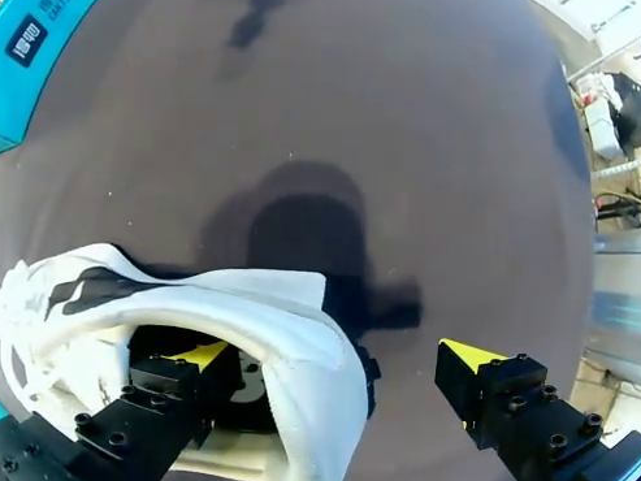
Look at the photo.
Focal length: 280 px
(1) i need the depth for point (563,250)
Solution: About 18.1 centimeters from the camera.
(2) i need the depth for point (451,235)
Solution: About 17.4 centimeters from the camera.
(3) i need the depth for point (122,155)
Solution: About 16.3 centimeters from the camera.
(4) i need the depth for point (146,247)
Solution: About 16.2 centimeters from the camera.
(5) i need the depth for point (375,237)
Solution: About 17.1 centimeters from the camera.
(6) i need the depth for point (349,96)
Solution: About 17.4 centimeters from the camera.
